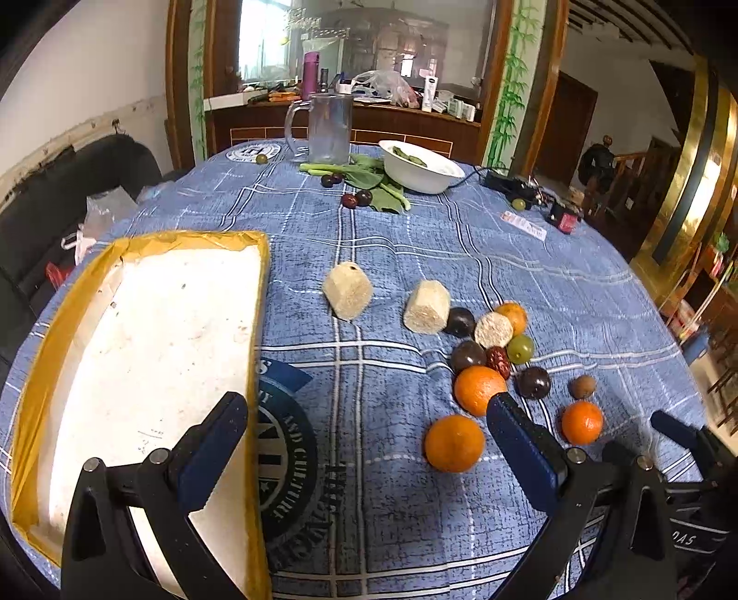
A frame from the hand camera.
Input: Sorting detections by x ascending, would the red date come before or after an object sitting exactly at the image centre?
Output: after
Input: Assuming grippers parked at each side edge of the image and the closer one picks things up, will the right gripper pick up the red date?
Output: yes
